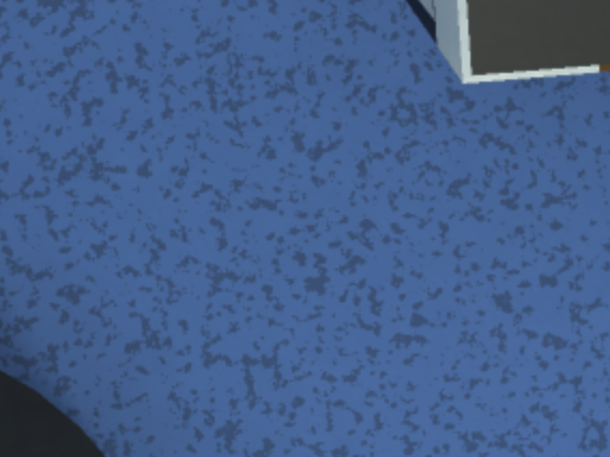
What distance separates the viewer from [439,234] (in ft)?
0.882

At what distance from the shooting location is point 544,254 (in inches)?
10.62

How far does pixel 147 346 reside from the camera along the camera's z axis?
0.893 ft

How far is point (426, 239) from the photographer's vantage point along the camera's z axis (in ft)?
0.882

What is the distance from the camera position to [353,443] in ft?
0.906
